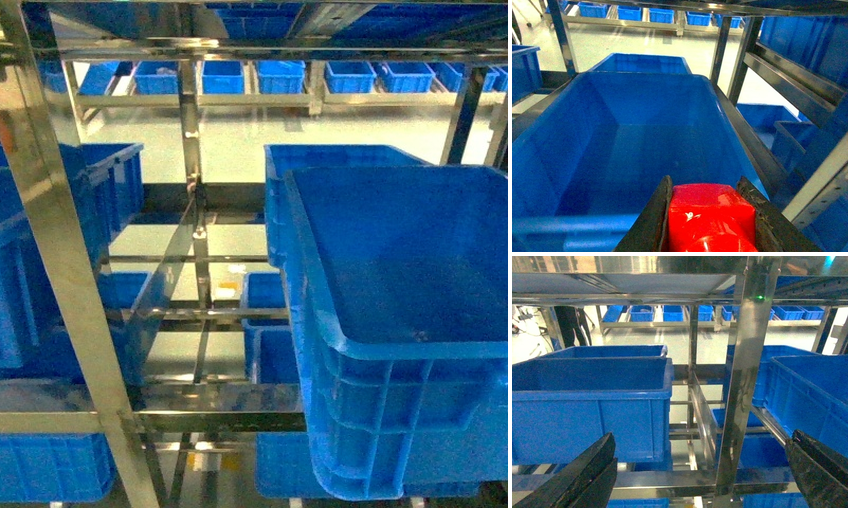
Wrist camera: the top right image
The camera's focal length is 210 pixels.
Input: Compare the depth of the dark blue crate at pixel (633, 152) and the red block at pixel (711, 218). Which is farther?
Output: the dark blue crate
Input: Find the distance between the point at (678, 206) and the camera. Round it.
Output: approximately 7 cm
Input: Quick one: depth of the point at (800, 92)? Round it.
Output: approximately 55 cm
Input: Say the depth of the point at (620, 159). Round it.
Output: approximately 51 cm
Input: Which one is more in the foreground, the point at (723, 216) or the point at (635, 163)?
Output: the point at (723, 216)
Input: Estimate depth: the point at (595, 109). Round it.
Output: approximately 56 cm
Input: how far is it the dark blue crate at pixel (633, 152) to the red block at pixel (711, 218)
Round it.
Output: approximately 49 cm
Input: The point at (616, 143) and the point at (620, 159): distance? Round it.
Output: approximately 6 cm
